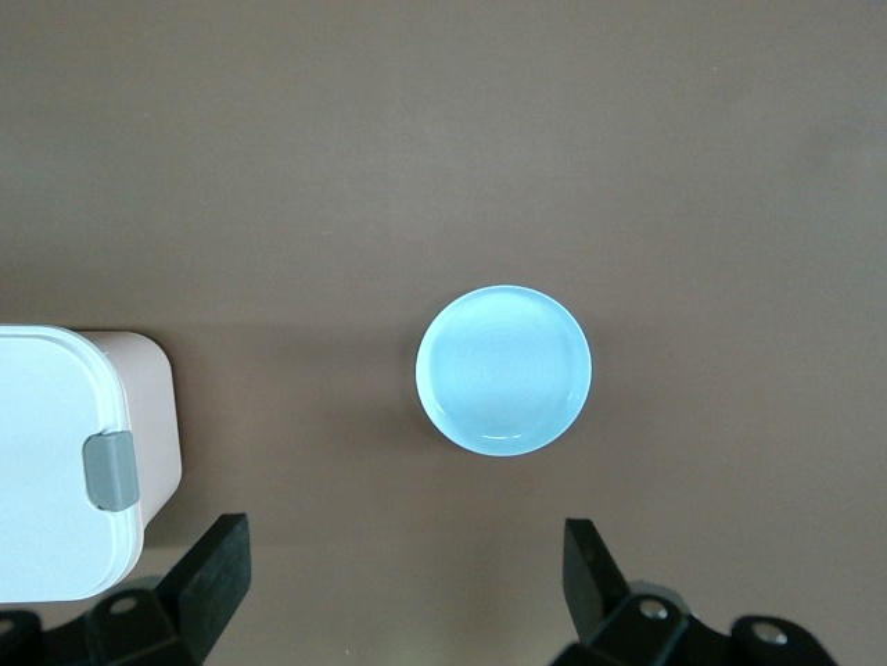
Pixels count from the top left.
How far should I advance the hand so its fingertips are level with the light blue plate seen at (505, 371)? A rough figure will do.
=> Roughly 41 cm
The gripper needs to line up with the light blue plate; what side-to-side move does that take? A rough figure will do.
=> 8 cm right
